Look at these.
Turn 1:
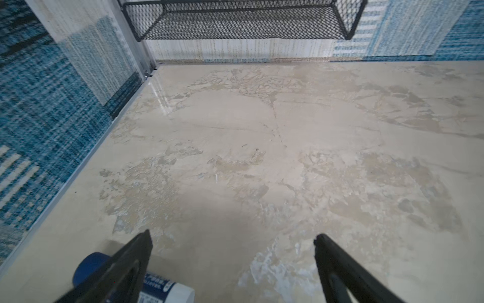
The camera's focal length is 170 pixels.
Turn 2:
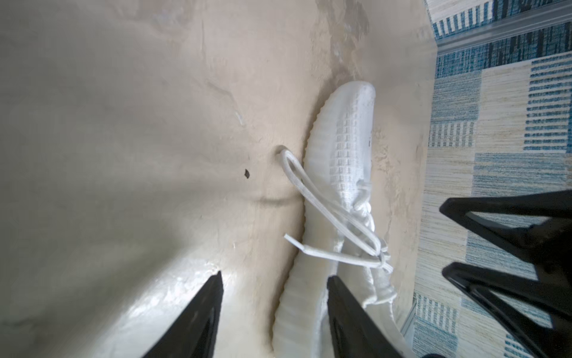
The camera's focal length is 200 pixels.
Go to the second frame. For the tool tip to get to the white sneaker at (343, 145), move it 56 mm right, 36 mm up and 87 mm forward.
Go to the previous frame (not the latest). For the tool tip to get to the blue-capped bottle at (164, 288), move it 49 mm left, 57 mm down and 7 mm forward.
